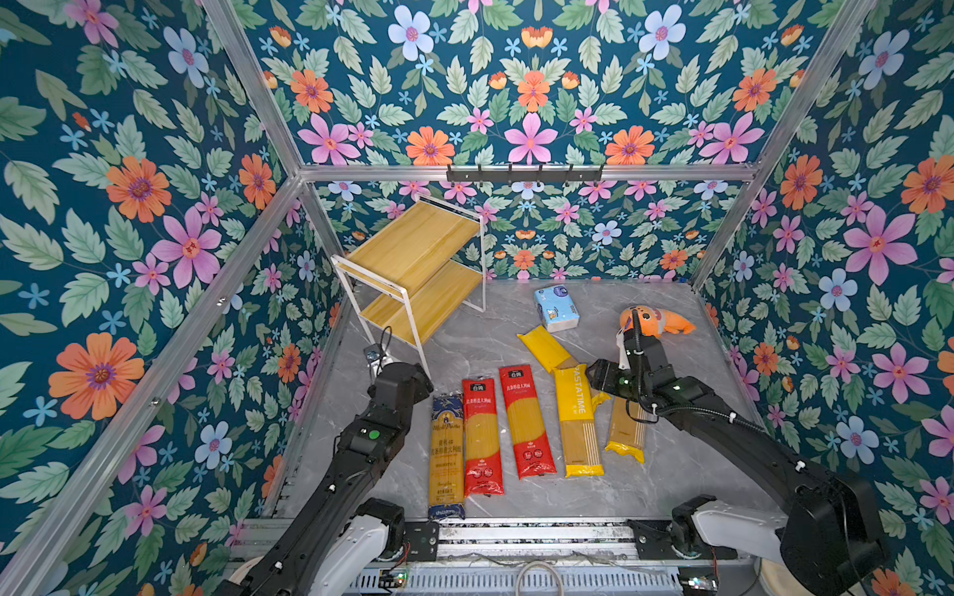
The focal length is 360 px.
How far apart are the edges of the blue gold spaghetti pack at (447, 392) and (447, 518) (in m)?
0.288
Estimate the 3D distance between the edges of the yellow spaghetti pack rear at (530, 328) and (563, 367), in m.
0.152
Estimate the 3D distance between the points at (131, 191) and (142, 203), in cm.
2.3
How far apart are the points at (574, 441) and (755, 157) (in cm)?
85.3
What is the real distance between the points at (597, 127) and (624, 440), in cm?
75.3
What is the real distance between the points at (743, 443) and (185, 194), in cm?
98.8
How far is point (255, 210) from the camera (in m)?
0.828
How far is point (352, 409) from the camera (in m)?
0.958
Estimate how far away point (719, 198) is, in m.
1.028
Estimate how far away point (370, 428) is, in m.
0.573
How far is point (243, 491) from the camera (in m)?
0.795
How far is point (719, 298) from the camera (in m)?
1.154
